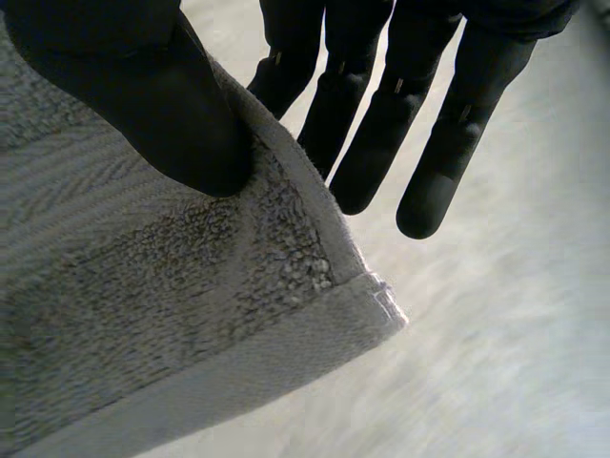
### Work out how far the point at x=412, y=289 is from the camera's viewpoint. In cm, please. Round it. Format: JSON
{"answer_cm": 44}

